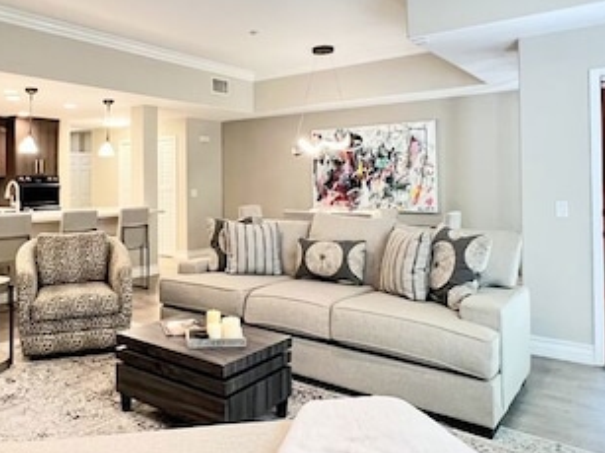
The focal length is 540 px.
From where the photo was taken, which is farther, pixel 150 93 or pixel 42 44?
pixel 150 93

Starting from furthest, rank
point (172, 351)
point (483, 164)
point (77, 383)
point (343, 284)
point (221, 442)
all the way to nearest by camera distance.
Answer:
point (483, 164) → point (343, 284) → point (77, 383) → point (172, 351) → point (221, 442)

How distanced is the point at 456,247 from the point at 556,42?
179 cm

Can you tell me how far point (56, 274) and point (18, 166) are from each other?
4.69 metres

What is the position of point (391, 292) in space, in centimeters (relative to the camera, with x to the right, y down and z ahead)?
(55, 42, 386)

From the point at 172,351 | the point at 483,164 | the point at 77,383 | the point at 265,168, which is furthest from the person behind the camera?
the point at 265,168

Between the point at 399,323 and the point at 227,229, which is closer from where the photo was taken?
the point at 399,323

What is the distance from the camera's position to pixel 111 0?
419 centimetres

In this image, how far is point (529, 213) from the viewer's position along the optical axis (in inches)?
176

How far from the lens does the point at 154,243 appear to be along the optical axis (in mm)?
6969

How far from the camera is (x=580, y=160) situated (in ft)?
14.0

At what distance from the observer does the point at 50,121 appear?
8308mm

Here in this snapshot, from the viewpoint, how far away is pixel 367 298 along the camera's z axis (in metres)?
3.71

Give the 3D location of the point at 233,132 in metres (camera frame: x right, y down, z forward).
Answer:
(-1.22, -1.62, 9.02)

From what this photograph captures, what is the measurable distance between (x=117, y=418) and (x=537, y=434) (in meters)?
2.19

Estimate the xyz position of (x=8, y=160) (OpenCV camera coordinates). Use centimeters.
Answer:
(-472, -105, 791)

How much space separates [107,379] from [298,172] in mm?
5385

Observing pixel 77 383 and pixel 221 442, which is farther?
pixel 77 383

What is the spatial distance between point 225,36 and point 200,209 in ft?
12.6

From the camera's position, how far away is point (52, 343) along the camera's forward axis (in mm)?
3779

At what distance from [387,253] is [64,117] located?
6196 mm

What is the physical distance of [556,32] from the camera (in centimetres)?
417

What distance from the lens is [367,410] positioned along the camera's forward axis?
5.69 ft
